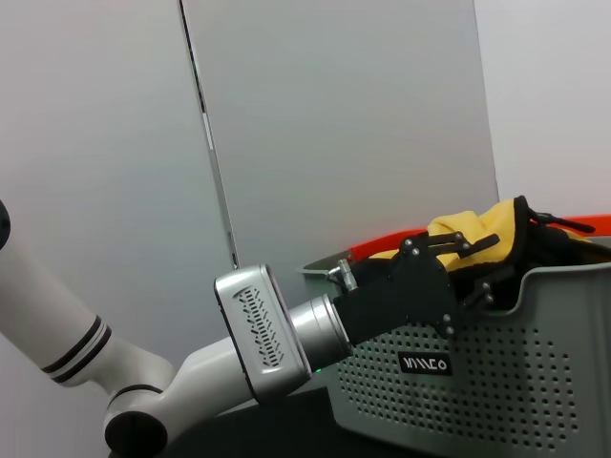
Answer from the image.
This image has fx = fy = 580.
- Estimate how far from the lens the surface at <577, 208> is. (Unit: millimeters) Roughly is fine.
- 732 millimeters
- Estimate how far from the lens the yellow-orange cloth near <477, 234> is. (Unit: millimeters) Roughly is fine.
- 504 millimeters
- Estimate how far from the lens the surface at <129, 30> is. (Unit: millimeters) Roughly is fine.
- 713 millimeters
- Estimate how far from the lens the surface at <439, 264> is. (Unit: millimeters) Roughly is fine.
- 438 millimeters
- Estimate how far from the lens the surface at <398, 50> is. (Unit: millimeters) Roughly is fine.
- 773 millimeters
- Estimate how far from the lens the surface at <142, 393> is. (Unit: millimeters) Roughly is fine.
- 414 millimeters
